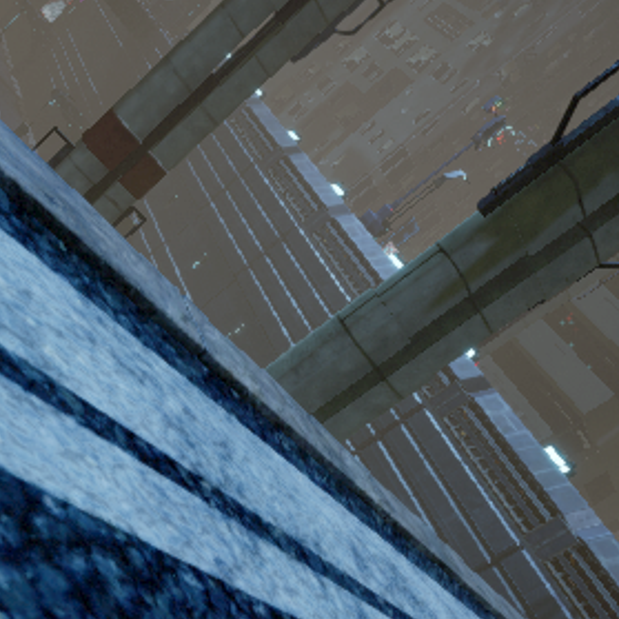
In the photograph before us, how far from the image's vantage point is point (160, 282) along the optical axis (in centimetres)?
193

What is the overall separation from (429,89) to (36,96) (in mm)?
30060

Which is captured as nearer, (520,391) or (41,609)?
(41,609)

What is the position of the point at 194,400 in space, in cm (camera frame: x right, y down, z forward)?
(-27, 22, 163)

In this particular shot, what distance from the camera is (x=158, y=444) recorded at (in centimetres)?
120

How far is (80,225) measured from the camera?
5.31 ft

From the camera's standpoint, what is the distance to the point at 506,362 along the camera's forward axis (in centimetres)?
3966

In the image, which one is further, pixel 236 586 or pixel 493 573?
pixel 493 573

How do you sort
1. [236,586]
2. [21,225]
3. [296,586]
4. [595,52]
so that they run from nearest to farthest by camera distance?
[236,586] < [296,586] < [21,225] < [595,52]

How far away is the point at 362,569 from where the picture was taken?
1877 millimetres

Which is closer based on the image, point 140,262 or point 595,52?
point 140,262

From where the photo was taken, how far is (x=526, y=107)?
6000 cm

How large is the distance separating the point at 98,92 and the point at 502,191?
157 feet

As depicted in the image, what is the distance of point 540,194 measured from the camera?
1104 centimetres

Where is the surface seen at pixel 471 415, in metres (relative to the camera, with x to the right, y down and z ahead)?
(5.25, 3.72, 24.39)

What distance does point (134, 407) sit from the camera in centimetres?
122

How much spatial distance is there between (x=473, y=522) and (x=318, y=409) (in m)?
11.6

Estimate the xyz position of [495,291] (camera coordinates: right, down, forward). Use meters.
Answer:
(2.83, -0.14, 12.02)

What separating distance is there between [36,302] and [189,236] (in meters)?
37.3

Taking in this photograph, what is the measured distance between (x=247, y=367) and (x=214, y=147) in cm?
3975

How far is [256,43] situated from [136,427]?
19.3m

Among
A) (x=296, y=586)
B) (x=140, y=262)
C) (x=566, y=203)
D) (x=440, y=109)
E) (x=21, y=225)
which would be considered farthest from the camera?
(x=440, y=109)

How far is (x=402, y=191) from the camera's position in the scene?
60.8 metres
